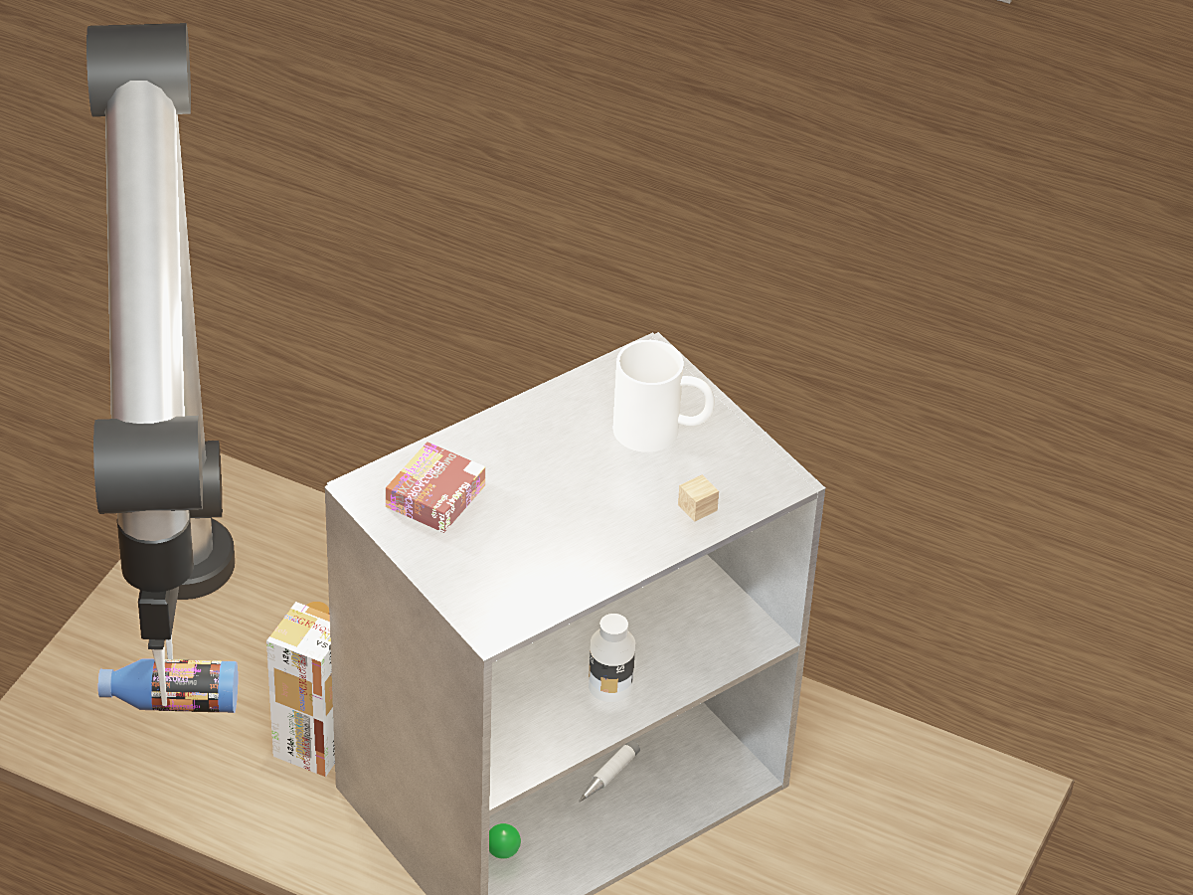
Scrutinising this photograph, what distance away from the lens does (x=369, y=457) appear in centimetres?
491.6

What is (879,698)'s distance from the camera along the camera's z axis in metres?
4.58

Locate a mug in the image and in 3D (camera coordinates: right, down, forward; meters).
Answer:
[652,396], at (0.059, -0.054, 3.214)

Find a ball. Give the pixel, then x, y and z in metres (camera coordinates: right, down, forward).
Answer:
(504, 840), at (-0.103, 0.442, 3.451)

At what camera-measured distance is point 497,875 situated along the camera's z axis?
3.46m

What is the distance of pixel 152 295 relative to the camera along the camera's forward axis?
3.05 meters

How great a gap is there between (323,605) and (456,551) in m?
0.45

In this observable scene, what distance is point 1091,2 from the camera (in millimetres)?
5883

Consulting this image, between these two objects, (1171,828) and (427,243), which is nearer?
(1171,828)

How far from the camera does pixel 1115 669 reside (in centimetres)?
464.4

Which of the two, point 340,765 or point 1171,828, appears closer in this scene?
point 340,765

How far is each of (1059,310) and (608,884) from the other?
6.768ft

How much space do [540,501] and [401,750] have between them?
0.34 metres

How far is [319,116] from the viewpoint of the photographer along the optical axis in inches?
218.29

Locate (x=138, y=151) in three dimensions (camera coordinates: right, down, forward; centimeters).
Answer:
(-46.3, -29.9, 310.1)

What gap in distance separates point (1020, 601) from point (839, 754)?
1.19 m

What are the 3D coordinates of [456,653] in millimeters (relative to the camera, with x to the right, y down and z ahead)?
(-141, 208, 3099)

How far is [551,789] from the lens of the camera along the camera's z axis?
3553 millimetres
